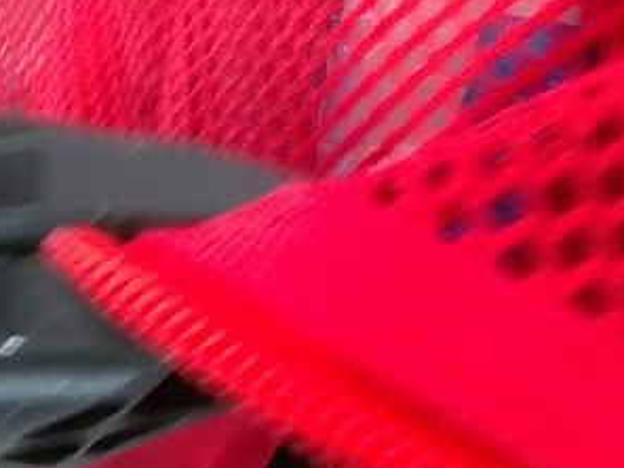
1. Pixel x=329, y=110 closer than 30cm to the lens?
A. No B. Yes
B
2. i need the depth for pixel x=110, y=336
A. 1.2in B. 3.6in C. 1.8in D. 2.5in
D
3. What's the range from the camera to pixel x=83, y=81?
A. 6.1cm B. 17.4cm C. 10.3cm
B
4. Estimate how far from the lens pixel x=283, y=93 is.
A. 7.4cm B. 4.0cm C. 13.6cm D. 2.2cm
C
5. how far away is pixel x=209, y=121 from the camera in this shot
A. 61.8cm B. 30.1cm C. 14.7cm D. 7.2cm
C
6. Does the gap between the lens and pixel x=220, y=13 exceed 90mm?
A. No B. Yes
B
